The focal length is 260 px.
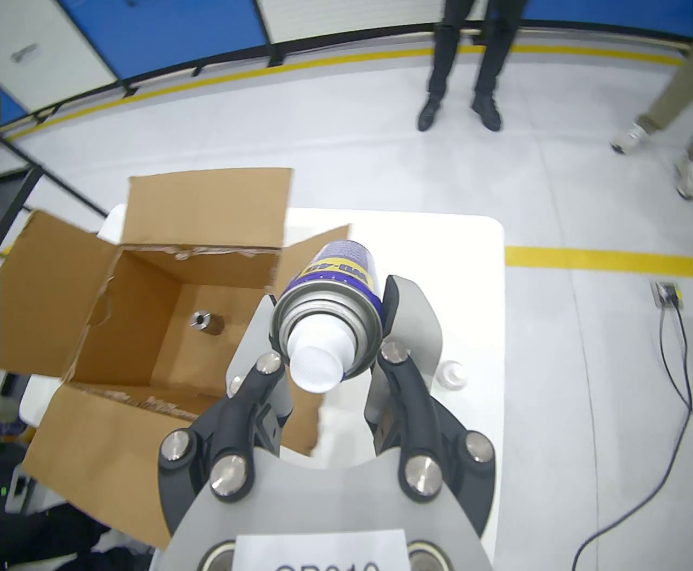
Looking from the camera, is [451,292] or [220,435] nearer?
[220,435]

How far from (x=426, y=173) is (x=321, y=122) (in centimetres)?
81.3

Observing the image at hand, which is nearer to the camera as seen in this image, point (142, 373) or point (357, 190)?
point (142, 373)

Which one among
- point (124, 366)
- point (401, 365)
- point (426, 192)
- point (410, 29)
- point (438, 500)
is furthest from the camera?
point (410, 29)

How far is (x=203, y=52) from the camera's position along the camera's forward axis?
2.145 metres

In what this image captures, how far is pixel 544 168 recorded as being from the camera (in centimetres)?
121.7

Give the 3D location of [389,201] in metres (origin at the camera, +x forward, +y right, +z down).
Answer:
(1.296, 0.246, -0.399)

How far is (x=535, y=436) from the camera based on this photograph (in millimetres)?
763

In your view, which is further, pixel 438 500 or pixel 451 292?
pixel 451 292

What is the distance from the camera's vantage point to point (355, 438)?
1.307 feet

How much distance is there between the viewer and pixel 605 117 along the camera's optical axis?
1.287 metres

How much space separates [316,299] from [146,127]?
2.829m

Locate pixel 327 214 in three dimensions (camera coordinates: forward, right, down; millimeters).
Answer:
(562, -27, -144)

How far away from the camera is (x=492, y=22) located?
3.662 feet

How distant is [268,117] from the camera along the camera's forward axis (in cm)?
180.1

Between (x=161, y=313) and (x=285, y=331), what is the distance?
53.2 centimetres

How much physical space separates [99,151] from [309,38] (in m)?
1.938

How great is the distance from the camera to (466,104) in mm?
1503

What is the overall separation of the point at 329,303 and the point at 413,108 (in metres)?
1.891

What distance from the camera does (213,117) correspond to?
6.325ft

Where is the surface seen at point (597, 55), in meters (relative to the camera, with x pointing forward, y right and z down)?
(1.484, 1.724, -1.518)

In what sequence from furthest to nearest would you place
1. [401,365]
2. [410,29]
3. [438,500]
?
[410,29] → [401,365] → [438,500]

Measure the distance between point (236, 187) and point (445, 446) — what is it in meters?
0.416
